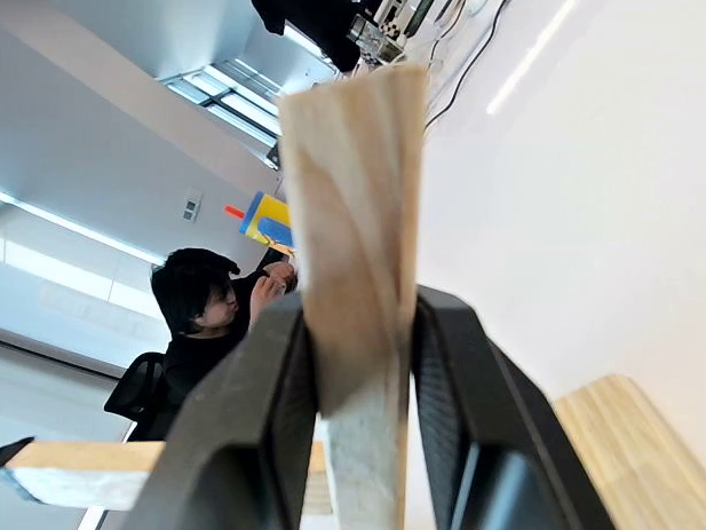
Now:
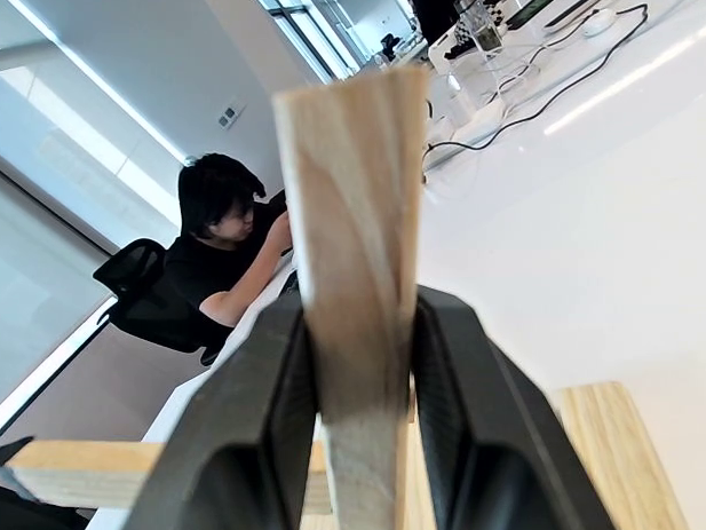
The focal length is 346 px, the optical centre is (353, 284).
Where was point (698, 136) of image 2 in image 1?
[601, 65]
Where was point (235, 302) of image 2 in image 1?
hidden
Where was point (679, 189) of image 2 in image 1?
[600, 126]
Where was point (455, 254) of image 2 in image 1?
[417, 270]
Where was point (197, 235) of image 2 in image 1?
[186, 333]
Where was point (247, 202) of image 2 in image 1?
[224, 283]
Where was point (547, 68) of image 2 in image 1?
[448, 57]
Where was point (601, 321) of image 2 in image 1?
[571, 299]
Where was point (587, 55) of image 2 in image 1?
[476, 32]
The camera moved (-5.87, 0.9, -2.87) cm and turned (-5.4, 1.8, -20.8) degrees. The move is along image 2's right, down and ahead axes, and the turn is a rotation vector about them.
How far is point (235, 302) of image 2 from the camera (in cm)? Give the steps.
Match in image 1: hidden, so can't triangulate
Depth ≈ 95.7 cm
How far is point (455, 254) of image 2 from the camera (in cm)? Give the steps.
Match in image 1: (417, 270)
Lens distortion: small
Without the rotation = (417, 270) rotated by (5.4, -1.8, 20.8) degrees = (413, 260)
Disparity in x = 413 - 455 = -42 px
Pixels from centre = 413 - 353 = 60 px
Depth = (focal length · move right - pixels from centre · move ahead) / disparity = (346 · (-5.87) - 60 · (-2.87)) / (-42) = (-2031.02 - (-172.2)) / (-42) = -1858.82 / (-42) = 44.3 cm
